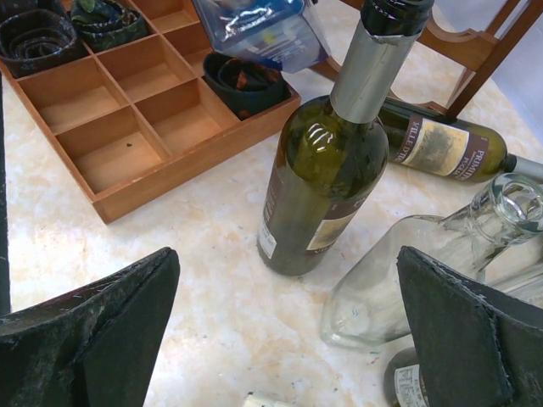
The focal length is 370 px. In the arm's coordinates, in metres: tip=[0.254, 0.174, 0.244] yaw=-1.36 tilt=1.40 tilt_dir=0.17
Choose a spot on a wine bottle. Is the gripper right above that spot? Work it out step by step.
Wine bottle: pixel (331, 154)
Going straight down, the gripper lands at: (239, 347)
Gap right in the image ~ 0.031 m
Gap up in the image ~ 0.080 m
Image right, in the arm's axes = (cos(yaw), sin(yaw)) = (cos(-1.36), sin(-1.36)) = (0.209, -0.978)
Image up, in the arm's axes = (-sin(yaw), cos(yaw)) = (0.978, 0.209)
Move = gap right * image right + gap up * image up = 0.031 * (0.209, -0.978) + 0.080 * (0.978, 0.209) = (0.085, -0.014) m
New position = tip + move = (0.254, 0.174) + (0.085, -0.014) = (0.339, 0.160) m
Distance to move = sqrt(0.085**2 + (-0.014)**2) = 0.086 m
Lined up (within 0.02 m)? 0.086 >= 0.02, so no
